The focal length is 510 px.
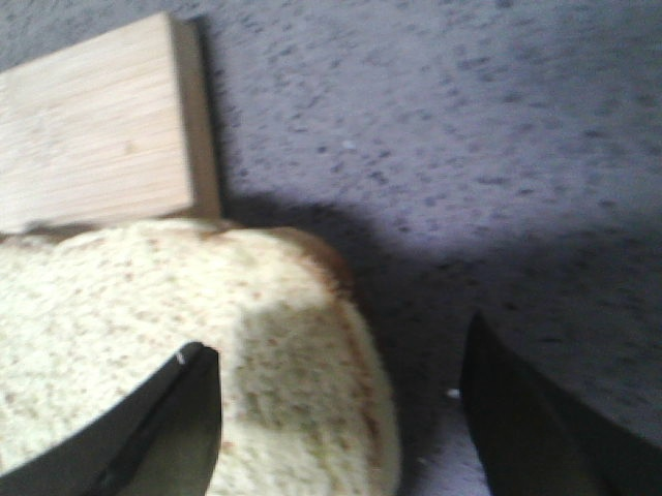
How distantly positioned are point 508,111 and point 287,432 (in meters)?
0.10

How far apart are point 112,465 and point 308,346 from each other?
0.213 feet

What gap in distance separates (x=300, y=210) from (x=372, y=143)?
3.2 centimetres

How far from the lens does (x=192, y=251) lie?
142 mm

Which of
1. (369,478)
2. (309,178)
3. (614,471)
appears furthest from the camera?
(309,178)

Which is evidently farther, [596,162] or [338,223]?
[338,223]

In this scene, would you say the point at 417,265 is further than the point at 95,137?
No

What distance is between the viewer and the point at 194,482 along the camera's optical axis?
3.92 inches

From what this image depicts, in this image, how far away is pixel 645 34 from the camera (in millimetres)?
130

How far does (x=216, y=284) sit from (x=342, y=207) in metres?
0.05

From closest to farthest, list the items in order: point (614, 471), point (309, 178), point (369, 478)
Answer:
point (614, 471), point (369, 478), point (309, 178)

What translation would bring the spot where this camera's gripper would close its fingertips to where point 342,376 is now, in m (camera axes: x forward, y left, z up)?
(0.010, -0.001, -0.003)

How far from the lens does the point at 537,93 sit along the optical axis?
0.14 meters

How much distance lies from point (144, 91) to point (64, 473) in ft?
0.43

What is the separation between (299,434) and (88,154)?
0.12m

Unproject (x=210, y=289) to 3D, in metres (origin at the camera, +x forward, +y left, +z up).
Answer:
(0.140, 0.032, -0.015)

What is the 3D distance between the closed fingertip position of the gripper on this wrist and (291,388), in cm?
2.0

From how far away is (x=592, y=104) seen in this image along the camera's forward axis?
135mm

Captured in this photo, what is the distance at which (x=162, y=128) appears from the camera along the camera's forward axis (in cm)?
16.8

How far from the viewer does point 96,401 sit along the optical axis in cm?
15.8

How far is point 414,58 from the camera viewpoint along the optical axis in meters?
0.15

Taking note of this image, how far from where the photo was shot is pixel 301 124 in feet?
0.55

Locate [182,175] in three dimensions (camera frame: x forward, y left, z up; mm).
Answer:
(165, 47, 20)

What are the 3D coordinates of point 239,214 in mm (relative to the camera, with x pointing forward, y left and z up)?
(176, 31, 7)

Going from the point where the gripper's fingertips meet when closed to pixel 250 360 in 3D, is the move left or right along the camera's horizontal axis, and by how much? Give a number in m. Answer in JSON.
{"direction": "left", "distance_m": 0.023}

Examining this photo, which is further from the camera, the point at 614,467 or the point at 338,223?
the point at 338,223

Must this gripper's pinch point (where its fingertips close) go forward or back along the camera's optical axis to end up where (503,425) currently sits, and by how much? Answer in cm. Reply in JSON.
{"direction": "back", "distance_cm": 2.5}
